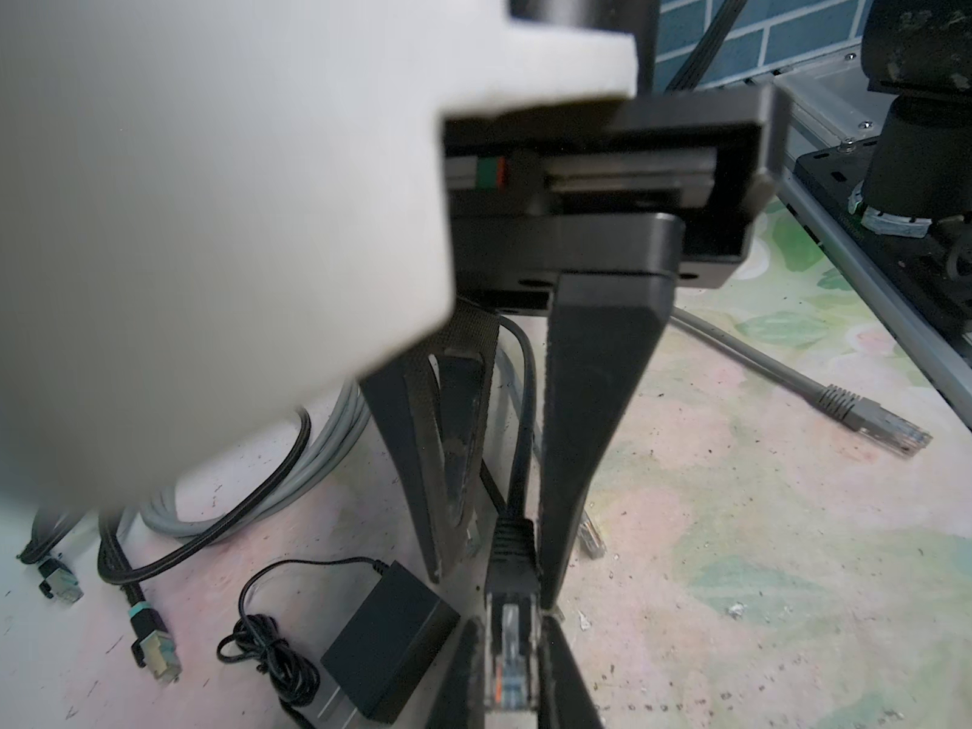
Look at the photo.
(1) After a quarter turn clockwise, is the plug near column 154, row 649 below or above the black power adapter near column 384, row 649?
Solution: Above.
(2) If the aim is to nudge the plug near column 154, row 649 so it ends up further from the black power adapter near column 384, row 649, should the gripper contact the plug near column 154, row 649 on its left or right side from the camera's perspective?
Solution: Right.
